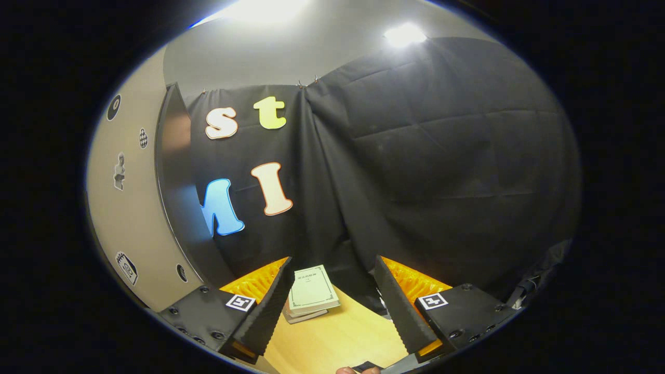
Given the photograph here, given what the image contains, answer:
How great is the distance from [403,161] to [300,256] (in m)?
0.787

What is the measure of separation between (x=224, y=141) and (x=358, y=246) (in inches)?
37.97

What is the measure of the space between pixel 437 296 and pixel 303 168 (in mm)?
911

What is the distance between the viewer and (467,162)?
45.3 centimetres

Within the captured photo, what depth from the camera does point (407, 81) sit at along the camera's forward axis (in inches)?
20.40

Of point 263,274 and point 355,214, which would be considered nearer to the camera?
point 263,274

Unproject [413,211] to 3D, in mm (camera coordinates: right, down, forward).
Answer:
(347, 102, 657)

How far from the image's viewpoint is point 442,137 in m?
0.498

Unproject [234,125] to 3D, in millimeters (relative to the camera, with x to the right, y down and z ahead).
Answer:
(-561, -418, 741)

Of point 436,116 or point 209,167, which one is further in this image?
point 209,167

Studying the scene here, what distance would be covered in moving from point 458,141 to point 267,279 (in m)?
0.687

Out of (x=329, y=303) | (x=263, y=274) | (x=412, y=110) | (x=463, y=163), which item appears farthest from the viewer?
(x=412, y=110)

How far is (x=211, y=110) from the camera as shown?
24.96 inches

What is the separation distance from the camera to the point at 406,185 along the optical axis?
2.144ft

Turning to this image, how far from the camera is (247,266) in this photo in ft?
2.283

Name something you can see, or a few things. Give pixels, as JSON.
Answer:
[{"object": "wooden tabletop", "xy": [337, 340]}]

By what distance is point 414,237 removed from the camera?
26.19 inches

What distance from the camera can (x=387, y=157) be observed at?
0.681m
